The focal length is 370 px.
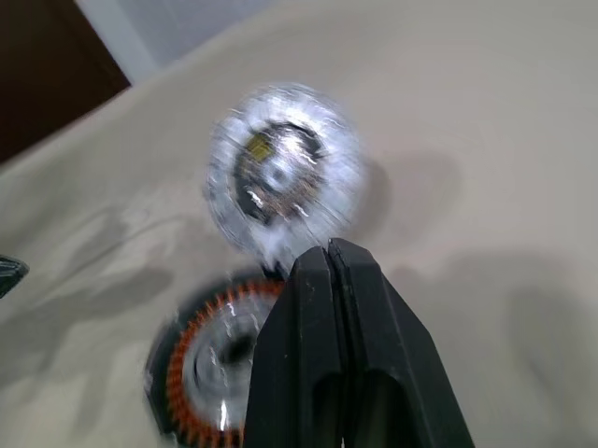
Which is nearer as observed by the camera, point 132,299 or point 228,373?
point 228,373

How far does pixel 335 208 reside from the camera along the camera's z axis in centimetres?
17.3

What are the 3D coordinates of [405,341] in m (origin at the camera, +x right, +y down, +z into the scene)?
(0.019, 0.020, 0.064)

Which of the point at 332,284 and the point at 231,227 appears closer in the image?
the point at 332,284

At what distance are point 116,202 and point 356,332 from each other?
34.1 cm

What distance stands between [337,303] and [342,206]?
102 millimetres

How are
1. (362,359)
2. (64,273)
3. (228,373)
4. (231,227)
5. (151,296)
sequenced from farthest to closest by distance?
(64,273), (151,296), (231,227), (228,373), (362,359)

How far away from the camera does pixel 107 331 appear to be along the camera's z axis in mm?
231

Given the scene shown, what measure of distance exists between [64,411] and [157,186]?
0.20 metres

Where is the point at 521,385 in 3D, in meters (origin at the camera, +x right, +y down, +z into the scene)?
(0.083, 0.059, 0.135)

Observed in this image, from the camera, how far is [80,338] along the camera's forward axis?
0.23m

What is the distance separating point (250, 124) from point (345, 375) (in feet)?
0.52

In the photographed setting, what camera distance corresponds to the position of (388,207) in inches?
8.68

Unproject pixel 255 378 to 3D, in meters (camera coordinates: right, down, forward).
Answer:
(-0.006, 0.025, 0.061)

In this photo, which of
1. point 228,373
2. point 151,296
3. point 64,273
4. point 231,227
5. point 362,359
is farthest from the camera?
point 64,273

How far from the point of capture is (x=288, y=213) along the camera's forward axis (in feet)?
0.61

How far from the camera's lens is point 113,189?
37.3cm

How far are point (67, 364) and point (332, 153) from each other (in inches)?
7.87

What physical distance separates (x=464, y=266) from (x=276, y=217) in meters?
0.09

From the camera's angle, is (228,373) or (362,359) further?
(228,373)

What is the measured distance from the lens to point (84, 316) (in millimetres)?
250

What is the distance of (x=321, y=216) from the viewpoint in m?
0.18

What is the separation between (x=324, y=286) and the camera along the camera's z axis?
0.07 m
